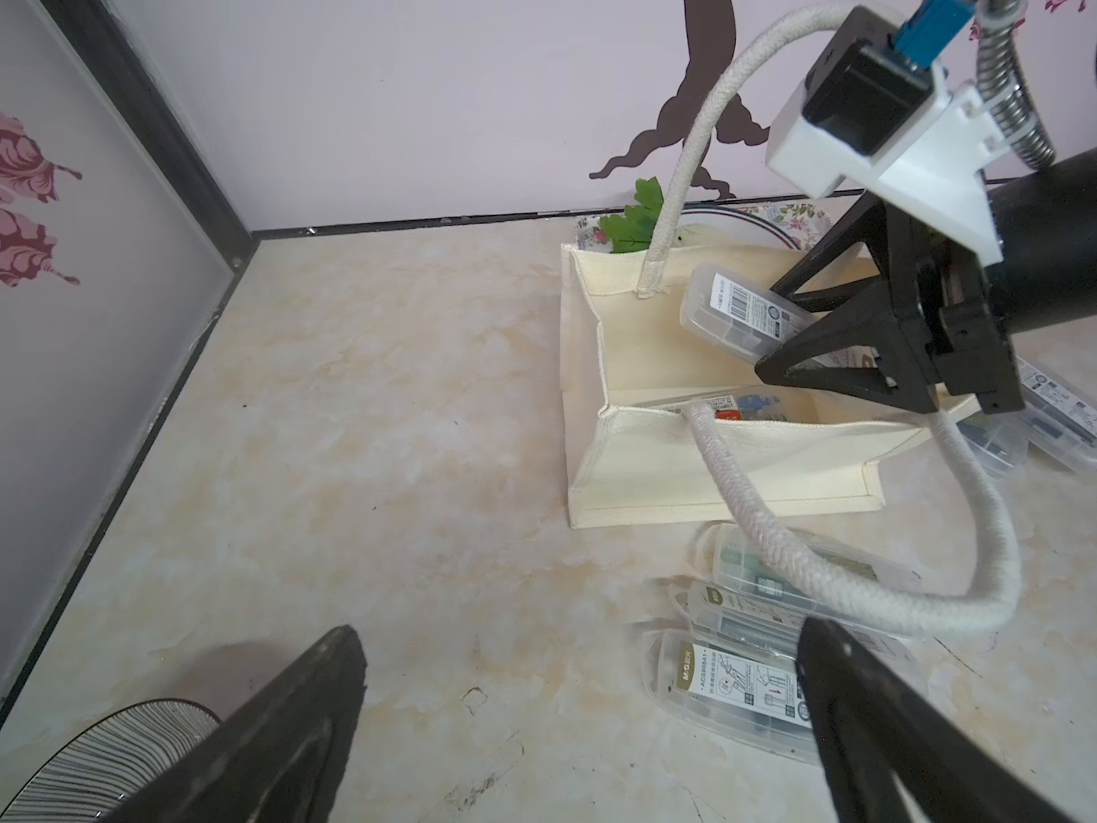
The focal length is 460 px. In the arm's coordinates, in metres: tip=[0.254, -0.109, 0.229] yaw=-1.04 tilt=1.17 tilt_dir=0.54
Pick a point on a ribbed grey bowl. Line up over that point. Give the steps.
Ribbed grey bowl: pixel (141, 738)
Where the gripper would land: (586, 752)
Gap right in the picture ≈ -0.224 m
Gap up in the picture ≈ 0.004 m
Picture right, in the arm's axes = (cos(yaw), sin(yaw)) = (cos(-1.04), sin(-1.04)) = (0.506, -0.862)
Picture up, in the arm's axes = (-sin(yaw), cos(yaw)) = (0.862, 0.506)
Move = gap right × picture right + gap up × picture up = -0.224 × (0.506, -0.862) + 0.004 × (0.862, 0.506) = (-0.110, 0.195) m
New position = tip + move = (0.254, -0.109) + (-0.110, 0.195) = (0.144, 0.086) m
Distance to move = √((-0.110)² + 0.195²) = 0.224 m
Lined up to begin with (within 0.02 m)? 0.224 ≥ 0.02, so no
